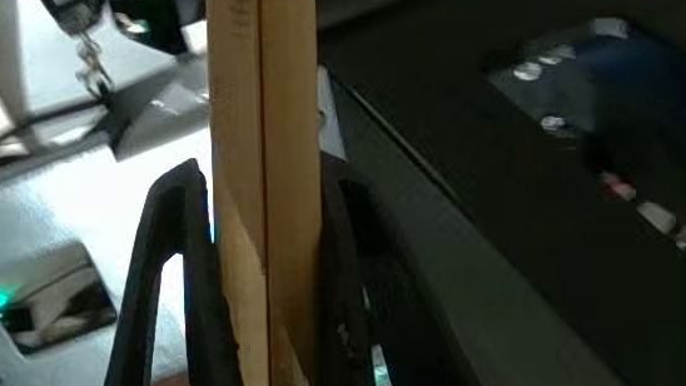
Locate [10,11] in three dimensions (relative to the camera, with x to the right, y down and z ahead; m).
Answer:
(-0.269, -0.147, 0.634)

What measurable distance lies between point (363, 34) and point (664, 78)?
0.384ft

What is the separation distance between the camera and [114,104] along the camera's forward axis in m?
0.367

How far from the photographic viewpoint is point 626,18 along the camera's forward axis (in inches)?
13.42

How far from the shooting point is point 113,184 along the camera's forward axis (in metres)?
0.353

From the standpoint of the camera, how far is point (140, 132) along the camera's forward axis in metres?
0.347

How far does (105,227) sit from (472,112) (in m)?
0.168

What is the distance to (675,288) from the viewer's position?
9.22 inches

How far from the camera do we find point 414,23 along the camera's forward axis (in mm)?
365

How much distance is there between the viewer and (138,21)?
75.7 cm

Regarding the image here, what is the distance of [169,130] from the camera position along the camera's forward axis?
35.0cm

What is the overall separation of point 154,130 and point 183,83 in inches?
1.23

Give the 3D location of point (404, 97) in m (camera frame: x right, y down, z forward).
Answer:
(0.021, -0.036, 0.324)

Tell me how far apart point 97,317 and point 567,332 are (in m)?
0.241

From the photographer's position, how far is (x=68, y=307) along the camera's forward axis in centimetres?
38.2

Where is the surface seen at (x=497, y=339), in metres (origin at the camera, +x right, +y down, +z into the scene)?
(0.048, 0.047, 0.277)
